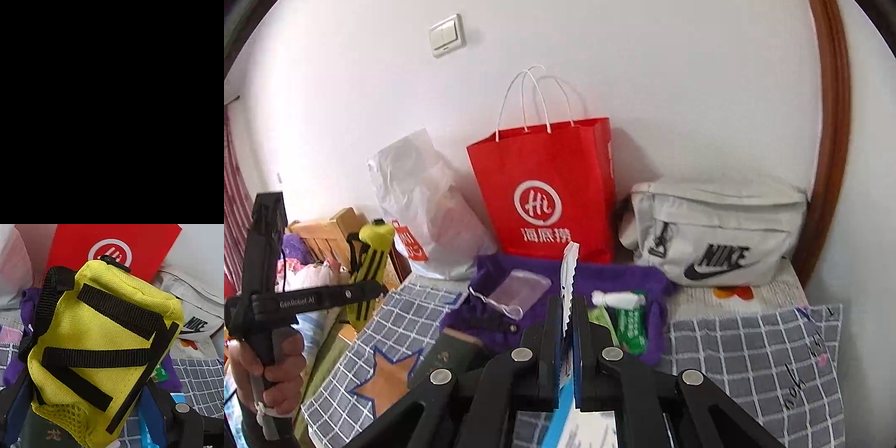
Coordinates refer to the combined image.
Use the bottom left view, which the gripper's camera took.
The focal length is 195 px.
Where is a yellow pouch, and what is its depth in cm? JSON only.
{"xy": [106, 341], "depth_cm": 9.6}
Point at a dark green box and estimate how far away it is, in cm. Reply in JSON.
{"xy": [53, 439], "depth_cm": 20.8}
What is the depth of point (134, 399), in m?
0.09
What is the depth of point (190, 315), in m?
0.47
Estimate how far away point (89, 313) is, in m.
0.10
